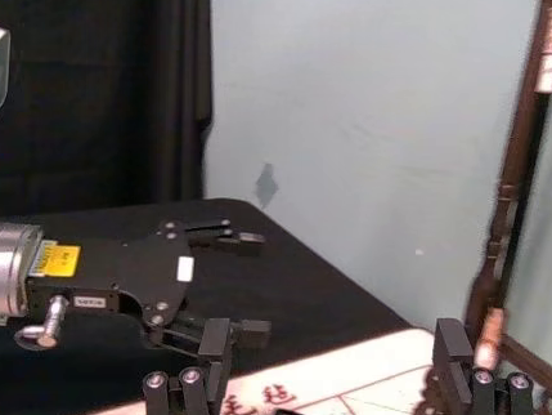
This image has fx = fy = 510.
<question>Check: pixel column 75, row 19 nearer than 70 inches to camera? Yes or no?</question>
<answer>Yes.</answer>
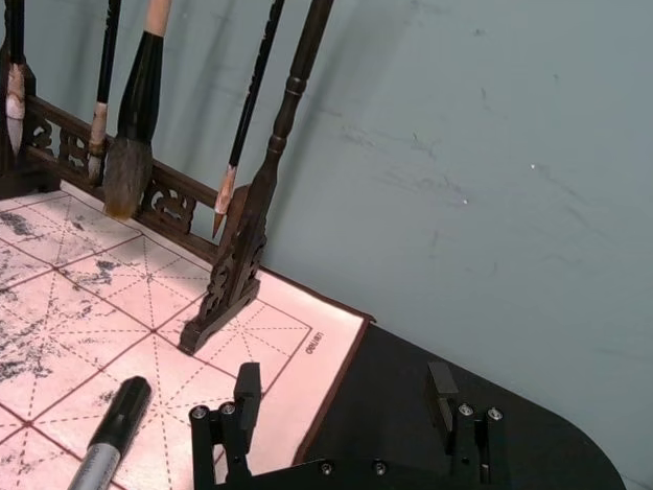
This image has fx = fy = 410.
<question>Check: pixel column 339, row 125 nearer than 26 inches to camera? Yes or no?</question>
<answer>Yes.</answer>
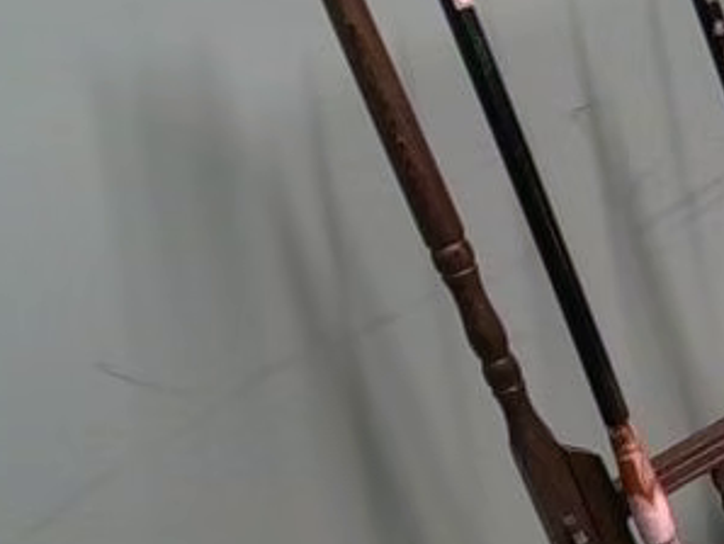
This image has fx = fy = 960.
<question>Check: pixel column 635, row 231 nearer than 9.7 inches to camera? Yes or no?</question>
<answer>No.</answer>
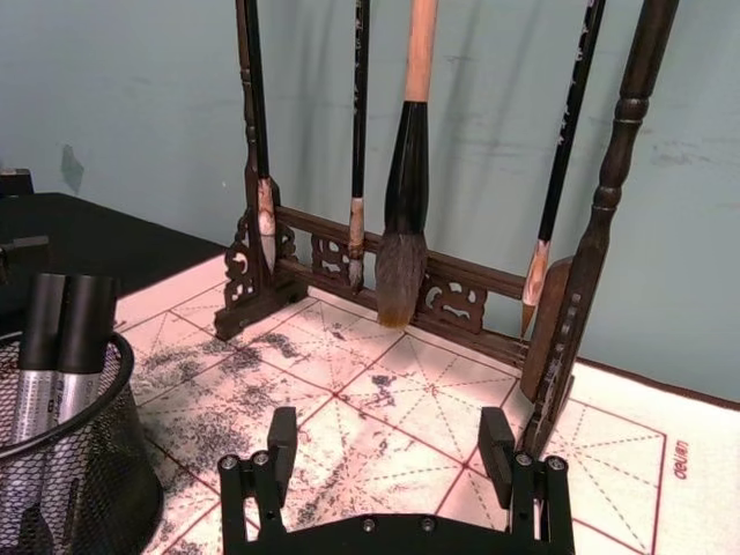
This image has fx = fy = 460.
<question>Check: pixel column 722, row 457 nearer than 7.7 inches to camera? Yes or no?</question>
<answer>No.</answer>
